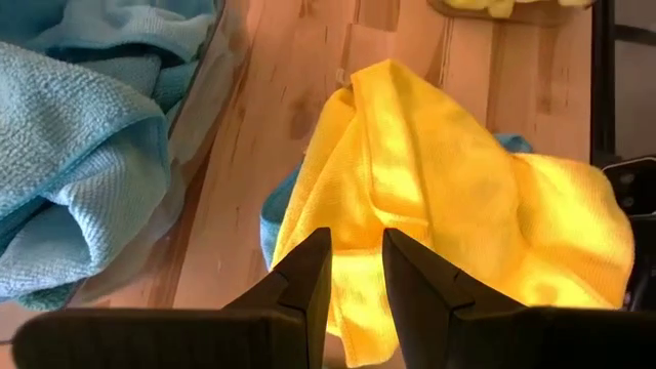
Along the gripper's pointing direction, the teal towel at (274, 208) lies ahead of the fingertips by 13.3 centimeters.
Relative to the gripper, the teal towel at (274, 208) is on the left.
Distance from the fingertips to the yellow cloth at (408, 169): 13.0 centimeters.
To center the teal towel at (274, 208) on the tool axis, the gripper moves 5.3 centimeters to the left and 4.5 centimeters down.
